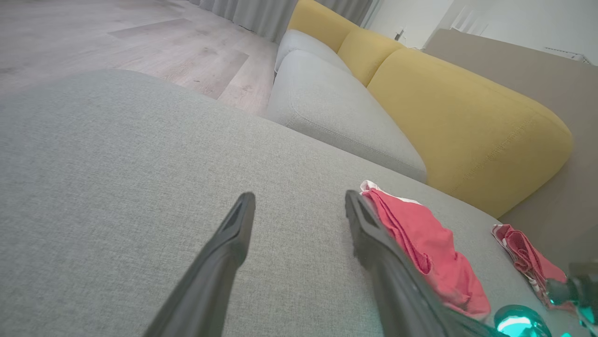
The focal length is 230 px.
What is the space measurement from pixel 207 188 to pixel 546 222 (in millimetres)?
1049

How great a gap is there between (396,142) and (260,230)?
2.282ft

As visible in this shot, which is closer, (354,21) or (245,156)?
(245,156)

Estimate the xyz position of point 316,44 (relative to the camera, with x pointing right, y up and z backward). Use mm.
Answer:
(163, 1258, -2115)

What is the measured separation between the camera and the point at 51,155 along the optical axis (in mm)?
199

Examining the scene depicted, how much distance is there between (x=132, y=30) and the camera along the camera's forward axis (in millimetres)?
1450

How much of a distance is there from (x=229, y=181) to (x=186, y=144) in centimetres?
7.6

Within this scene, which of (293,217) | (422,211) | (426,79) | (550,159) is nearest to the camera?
(293,217)

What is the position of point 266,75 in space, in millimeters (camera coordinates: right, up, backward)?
(-274, 882, -1943)

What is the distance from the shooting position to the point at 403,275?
6.4cm

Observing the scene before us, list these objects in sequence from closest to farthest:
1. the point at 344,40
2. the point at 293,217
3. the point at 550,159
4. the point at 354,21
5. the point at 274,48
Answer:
the point at 293,217, the point at 550,159, the point at 344,40, the point at 274,48, the point at 354,21

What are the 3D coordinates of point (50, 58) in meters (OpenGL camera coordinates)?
(-1.045, 0.505, -0.888)

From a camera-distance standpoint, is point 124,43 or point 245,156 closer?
point 245,156

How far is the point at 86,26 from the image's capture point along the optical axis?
1.231 m

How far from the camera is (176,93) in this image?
378 millimetres

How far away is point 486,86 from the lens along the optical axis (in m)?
0.791

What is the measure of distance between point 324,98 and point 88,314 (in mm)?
765

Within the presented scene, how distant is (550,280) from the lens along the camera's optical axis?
0.373m

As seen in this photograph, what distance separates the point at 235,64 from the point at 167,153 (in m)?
1.817

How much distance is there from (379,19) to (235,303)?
11.014ft

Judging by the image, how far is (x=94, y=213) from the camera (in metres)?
0.178

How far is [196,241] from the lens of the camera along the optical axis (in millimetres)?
196

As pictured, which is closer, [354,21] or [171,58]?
[171,58]
